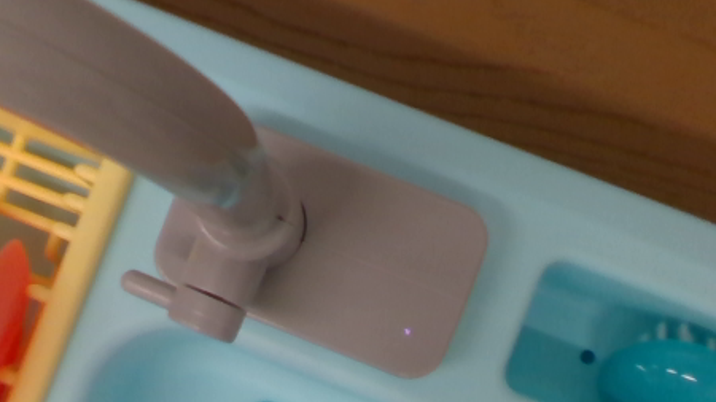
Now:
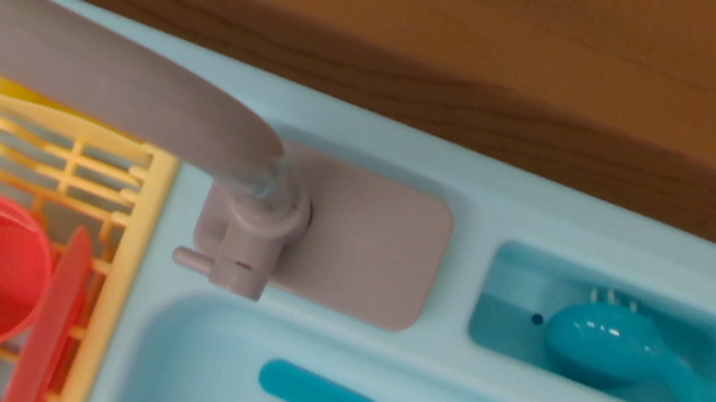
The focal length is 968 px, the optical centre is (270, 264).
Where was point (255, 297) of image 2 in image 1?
[228, 337]
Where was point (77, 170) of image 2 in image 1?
[17, 170]
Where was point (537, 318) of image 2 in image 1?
[587, 356]
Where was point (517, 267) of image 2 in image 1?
[565, 293]
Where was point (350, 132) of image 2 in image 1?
[356, 123]
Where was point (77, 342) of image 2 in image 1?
[7, 388]
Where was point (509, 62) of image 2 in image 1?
[547, 42]
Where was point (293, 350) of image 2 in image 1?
[286, 391]
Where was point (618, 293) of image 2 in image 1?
[692, 327]
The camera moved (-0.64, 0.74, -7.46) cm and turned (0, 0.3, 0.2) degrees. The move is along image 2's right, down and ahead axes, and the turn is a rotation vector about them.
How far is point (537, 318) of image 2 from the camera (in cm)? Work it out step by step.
Match in image 1: (587, 356)
Lens distortion: small
Without the rotation = (587, 356) rotated by (0, -0.3, -0.2) degrees = (582, 355)
Disparity in x = 582 - 537 = 45 px
Pixels from centre = 582 - 270 = 312 px
Depth = (focal length * move right - pixels from centre * move ahead) / disparity = (968 * (-0.64) - 312 * (-7.46)) / 45 = (-619.52 - (-2327.52)) / 45 = 1708 / 45 = 38.0 cm
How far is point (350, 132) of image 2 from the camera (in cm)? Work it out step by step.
Match in image 1: (356, 123)
Lens distortion: small
Without the rotation = (356, 123) rotated by (0, -0.3, -0.2) degrees = (350, 123)
Disparity in y = 123 - 132 = -9 px, too small to triangulate
Depth: about 35.6 cm
